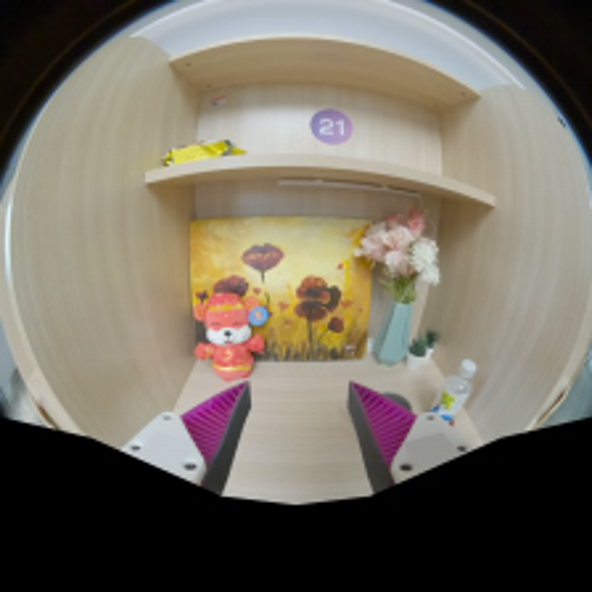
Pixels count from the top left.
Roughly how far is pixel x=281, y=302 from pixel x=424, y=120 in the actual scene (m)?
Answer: 0.728 m.
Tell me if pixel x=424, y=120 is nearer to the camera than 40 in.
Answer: Yes.
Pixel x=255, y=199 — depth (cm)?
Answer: 58.4 cm.
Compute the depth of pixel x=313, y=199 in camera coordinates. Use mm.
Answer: 586 mm.
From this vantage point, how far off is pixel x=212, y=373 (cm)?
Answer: 59.4 cm.
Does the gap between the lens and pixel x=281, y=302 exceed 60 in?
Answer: No.
